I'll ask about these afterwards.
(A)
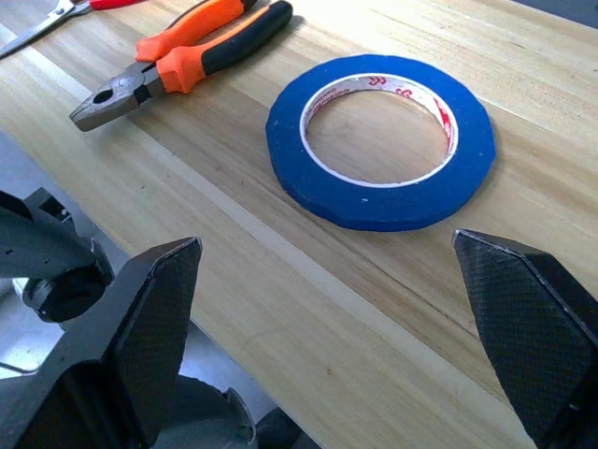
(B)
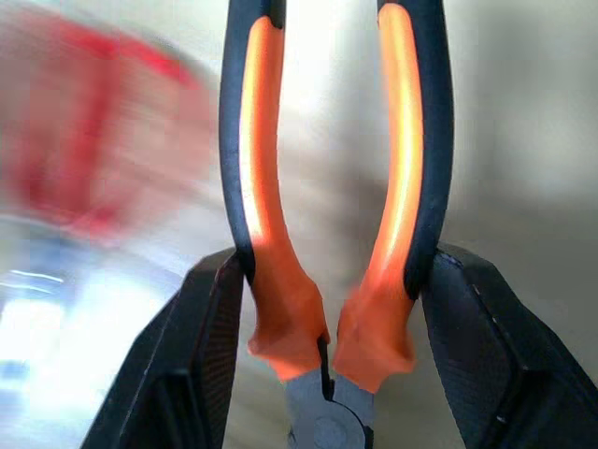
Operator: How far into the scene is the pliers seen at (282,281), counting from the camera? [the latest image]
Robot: 8.6 centimetres.
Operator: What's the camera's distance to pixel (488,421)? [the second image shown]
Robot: 6.5 centimetres.
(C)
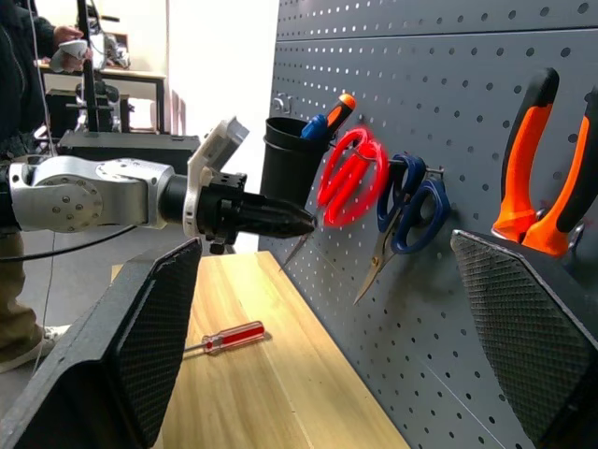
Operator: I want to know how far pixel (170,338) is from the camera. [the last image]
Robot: 7.8 centimetres.
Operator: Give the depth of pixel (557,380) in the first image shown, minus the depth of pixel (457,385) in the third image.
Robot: -26.5 centimetres.
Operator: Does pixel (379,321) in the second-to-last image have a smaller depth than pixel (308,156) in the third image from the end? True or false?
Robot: True.
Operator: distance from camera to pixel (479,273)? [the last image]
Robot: 9.2 centimetres.
